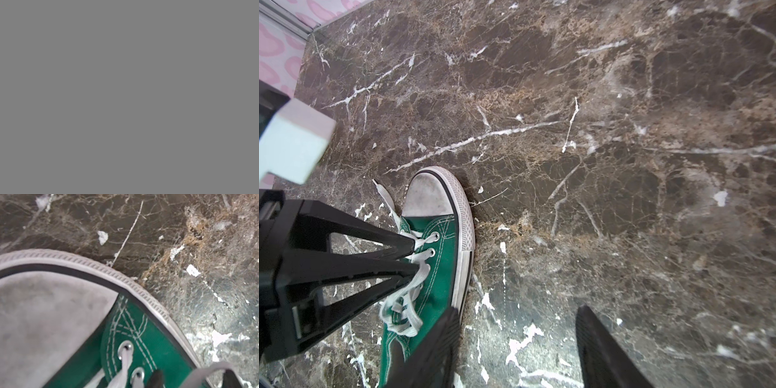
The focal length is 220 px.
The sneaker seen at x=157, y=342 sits 14.1 centimetres from the camera.
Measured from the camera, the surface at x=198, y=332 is 17.5 centimetres away.
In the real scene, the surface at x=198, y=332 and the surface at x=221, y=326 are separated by 2.0 centimetres, point to point.
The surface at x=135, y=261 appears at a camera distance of 16.1 centimetres.
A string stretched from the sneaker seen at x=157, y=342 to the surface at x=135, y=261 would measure 5.4 centimetres.
